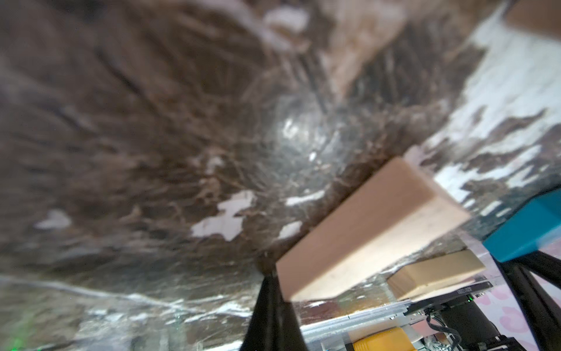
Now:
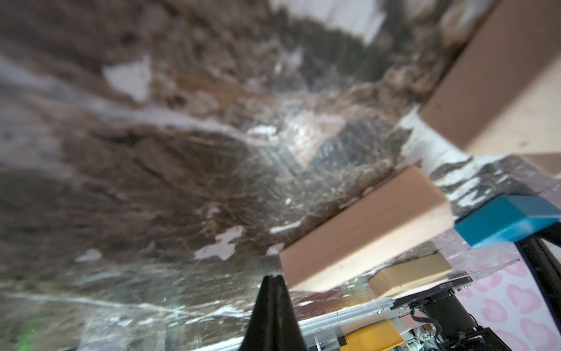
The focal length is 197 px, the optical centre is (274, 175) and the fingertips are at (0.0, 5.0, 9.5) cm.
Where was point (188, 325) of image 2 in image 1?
[187, 324]
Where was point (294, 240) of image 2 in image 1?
[314, 221]
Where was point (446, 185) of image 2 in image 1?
[502, 152]
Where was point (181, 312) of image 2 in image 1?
[178, 308]
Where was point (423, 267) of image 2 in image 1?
[451, 265]
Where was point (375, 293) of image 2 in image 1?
[394, 294]
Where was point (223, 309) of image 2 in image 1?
[226, 306]
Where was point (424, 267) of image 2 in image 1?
[452, 265]
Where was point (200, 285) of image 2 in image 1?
[200, 273]
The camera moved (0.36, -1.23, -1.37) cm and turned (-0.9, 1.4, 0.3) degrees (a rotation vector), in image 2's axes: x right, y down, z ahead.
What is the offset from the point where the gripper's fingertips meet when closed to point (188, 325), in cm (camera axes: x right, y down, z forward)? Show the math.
Same point in image 1: (187, 324)
Lens distortion: small
Corrected for the turn = (187, 324) rotated by (0.9, -1.4, -0.3) degrees = (183, 321)
Parallax in x = 183 − 188 = -5 px, too small to triangulate
Depth by eye ≈ 12.9 cm
Right of the camera ≈ -5.7 cm
Down from the camera ≈ 9.2 cm
From the fingertips = (right, down, depth) − fingertips = (-5.7, 9.2, 12.9) − (0.0, 5.0, 9.5) = (-5.7, 4.2, 3.4) cm
Would the fingertips close on that exact spot? no
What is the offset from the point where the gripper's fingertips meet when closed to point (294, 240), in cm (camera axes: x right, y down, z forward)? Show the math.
Same point in image 1: (314, 221)
Lens distortion: small
Corrected for the turn = (314, 221) rotated by (0.9, -1.4, -0.3) degrees = (309, 217)
Parallax in y = 217 − 240 = -23 px
Pixels from centre = 217 − 175 = 42 px
Depth = (focal length × move down − pixels from centre × move ahead) ÷ parallax = (197 × (-1.23) − 42 × (-1.37)) ÷ (-23) = (-242.31 − (-57.54)) ÷ (-23) = -184.77 ÷ (-23) = 8.0 cm
Right of the camera = (x − centre x) × depth ÷ focal length = (294 − 274) × 8.0 ÷ 197 = 0.8 cm
Down from the camera = (y − centre y) × depth ÷ focal length = (240 − 175) × 8.0 ÷ 197 = 2.6 cm
From the fingertips = (right, down, depth) − fingertips = (0.8, 2.6, 8.0) − (0.0, 5.0, 9.5) = (0.8, -2.4, -1.5) cm
Would the fingertips close on that exact spot? no
